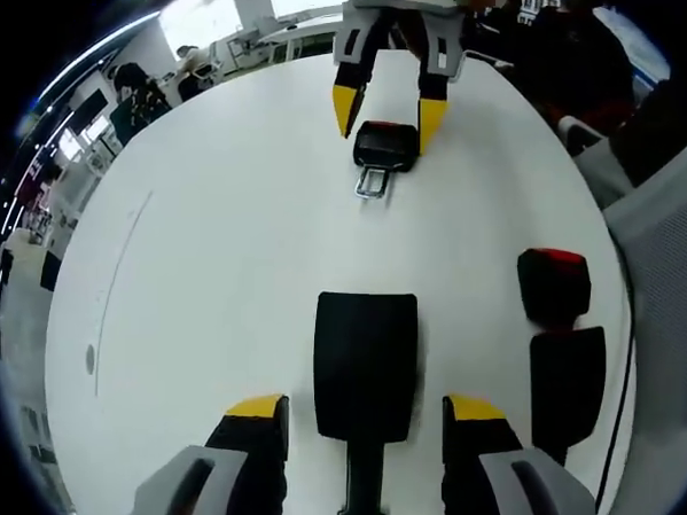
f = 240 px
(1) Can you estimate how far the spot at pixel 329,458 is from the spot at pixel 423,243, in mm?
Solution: Best guess: 147 millimeters.
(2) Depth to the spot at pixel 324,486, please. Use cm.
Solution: 9.4 centimeters from the camera.
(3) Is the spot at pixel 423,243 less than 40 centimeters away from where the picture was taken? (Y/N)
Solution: Y.
